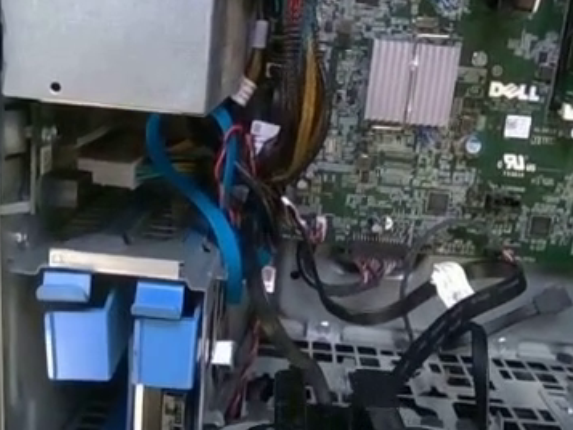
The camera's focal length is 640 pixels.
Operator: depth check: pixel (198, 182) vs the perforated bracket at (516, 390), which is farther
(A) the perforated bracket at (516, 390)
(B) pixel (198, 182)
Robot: (A)
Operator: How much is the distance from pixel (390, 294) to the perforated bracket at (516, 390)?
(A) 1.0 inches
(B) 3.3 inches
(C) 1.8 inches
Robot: (B)
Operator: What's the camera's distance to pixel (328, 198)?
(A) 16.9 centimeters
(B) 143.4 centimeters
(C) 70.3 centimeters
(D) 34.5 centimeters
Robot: (D)
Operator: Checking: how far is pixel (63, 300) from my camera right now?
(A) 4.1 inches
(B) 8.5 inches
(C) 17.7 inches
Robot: (B)
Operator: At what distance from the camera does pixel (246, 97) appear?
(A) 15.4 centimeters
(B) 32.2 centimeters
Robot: (B)
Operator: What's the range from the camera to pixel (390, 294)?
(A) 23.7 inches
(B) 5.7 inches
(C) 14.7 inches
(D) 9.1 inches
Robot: (C)
